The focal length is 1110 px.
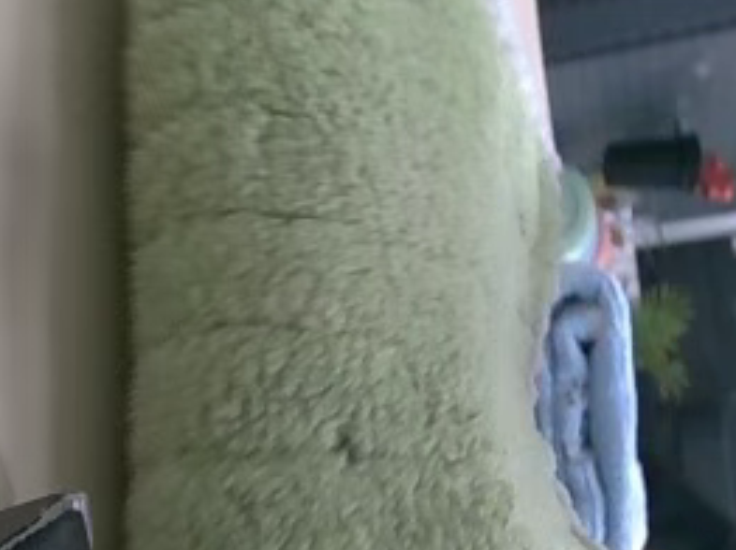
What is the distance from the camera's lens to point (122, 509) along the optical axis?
0.11 meters

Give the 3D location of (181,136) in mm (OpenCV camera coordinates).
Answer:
(-19, -14, 116)

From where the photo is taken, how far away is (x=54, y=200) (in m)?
0.11

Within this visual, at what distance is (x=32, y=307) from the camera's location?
0.10 m

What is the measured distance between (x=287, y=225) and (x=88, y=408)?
27mm

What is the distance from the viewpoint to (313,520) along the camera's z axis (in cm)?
10.0

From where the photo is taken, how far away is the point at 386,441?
0.11 m

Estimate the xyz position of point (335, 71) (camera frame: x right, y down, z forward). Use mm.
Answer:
(-4, -21, 122)

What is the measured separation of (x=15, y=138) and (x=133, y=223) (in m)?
0.01

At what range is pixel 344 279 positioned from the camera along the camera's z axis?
0.371ft

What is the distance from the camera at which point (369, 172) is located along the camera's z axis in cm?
12.0

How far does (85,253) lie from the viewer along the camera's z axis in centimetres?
11.0

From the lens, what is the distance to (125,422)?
10.9cm

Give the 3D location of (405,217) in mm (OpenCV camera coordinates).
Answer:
(4, -6, 120)

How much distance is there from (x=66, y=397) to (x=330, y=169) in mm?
36

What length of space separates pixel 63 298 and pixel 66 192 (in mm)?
11
